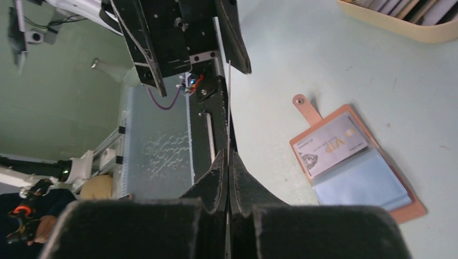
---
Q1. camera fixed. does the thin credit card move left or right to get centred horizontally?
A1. left

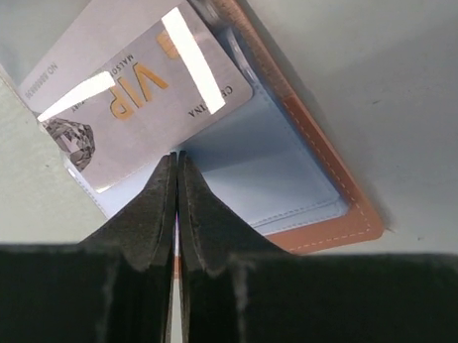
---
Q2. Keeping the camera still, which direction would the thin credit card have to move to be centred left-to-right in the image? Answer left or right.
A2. right

